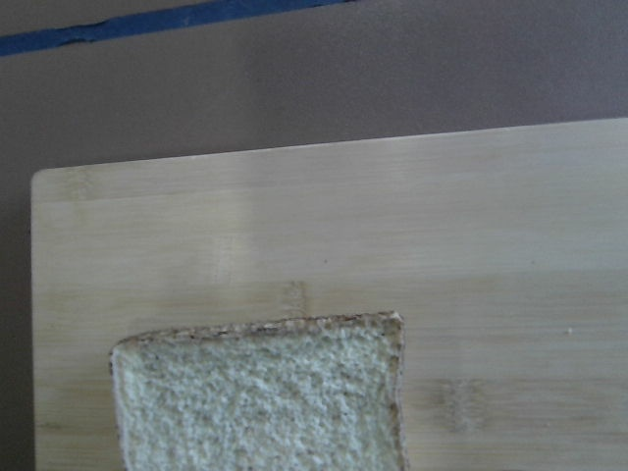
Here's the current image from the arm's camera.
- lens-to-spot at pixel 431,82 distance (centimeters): 18.8
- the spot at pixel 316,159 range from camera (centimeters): 18.1
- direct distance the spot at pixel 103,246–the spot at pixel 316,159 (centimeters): 9.7
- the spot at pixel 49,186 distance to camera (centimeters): 19.8
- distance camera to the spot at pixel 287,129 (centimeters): 19.6
